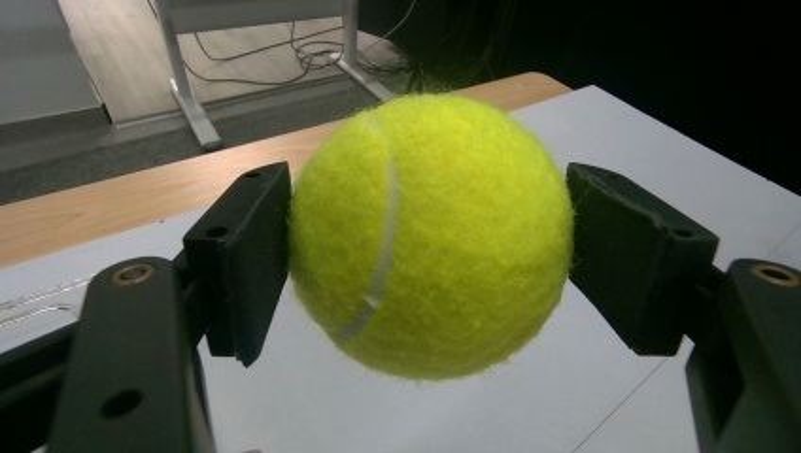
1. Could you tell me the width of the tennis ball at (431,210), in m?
Something like 0.066 meters.
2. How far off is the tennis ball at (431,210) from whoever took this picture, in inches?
I'd say 3.2 inches.
